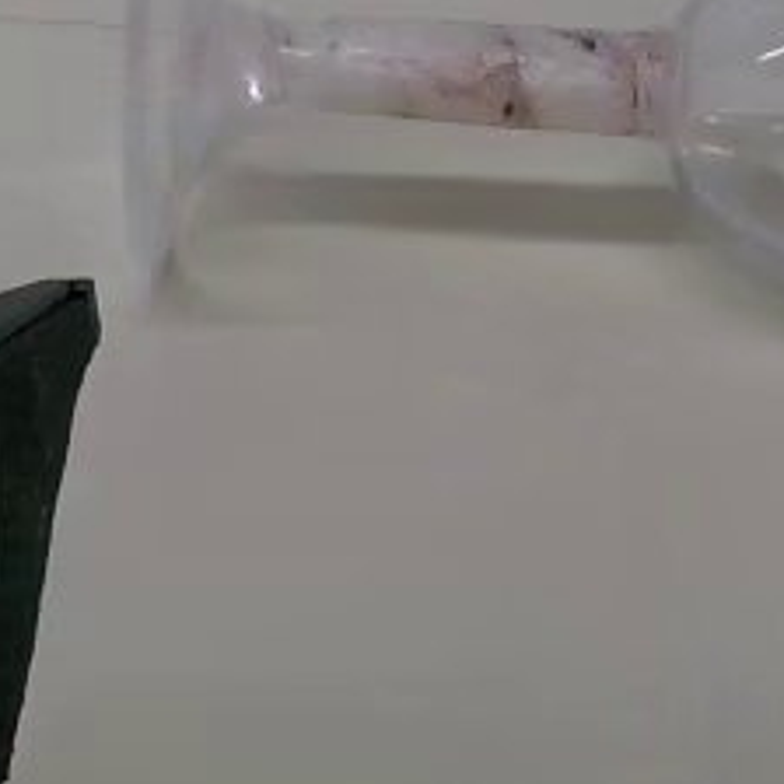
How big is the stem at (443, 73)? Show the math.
Actual size ≈ 6.2 cm
Edges: (277, 65), (665, 85)
Size in the image = sqrt((665 - 277)^2 + (85 - 65)^2) = 389 px
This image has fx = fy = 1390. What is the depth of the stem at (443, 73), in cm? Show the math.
Depth = focal length * actual size / size in the image = 1390 * 6.2 / 389 = 22.2 cm
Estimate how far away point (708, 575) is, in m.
0.19
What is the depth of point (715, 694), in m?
0.17
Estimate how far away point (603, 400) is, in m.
0.21
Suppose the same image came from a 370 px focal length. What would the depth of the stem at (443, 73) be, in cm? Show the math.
Depth = focal length * actual size / size in the image = 370 * 6.2 / 389 = 5.9 cm
